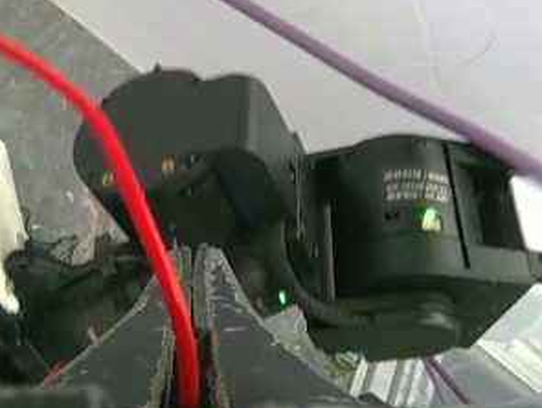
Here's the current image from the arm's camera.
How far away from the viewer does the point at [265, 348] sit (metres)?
About 0.094 m.
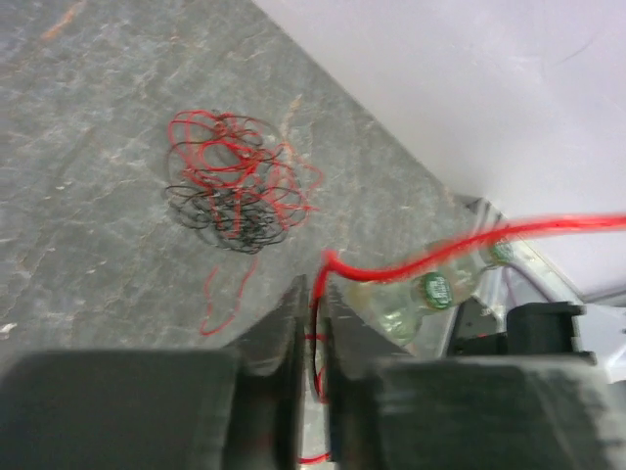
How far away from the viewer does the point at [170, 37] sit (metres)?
About 0.444 m.
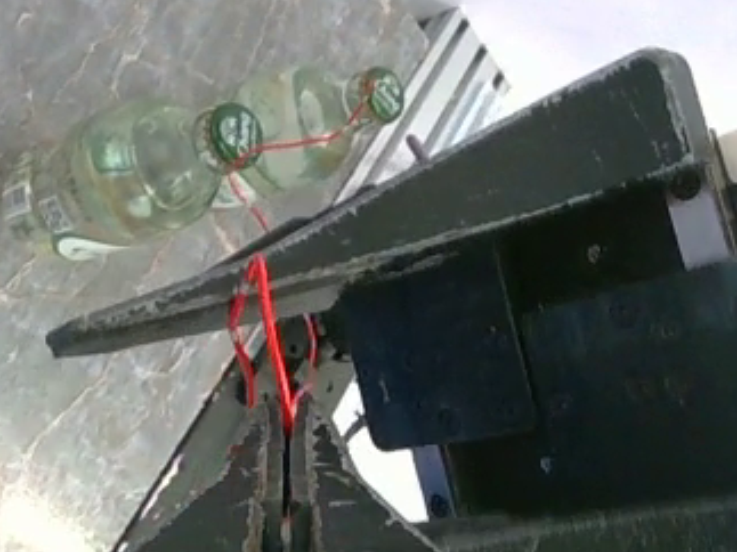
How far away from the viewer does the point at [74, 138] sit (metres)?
About 0.398 m.
